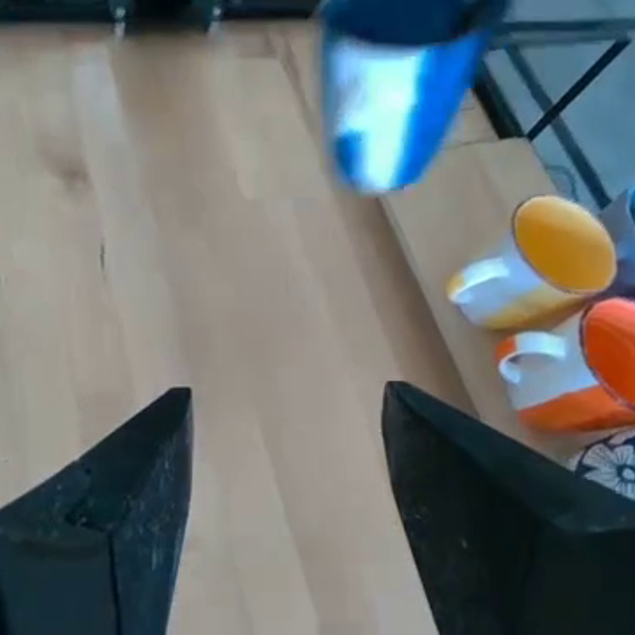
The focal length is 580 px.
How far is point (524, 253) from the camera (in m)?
0.427
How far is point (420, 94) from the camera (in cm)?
30.2
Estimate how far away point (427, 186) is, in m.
0.556
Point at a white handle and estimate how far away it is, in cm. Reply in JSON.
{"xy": [535, 344], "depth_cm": 40.5}
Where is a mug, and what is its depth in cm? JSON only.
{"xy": [549, 267], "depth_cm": 42.5}
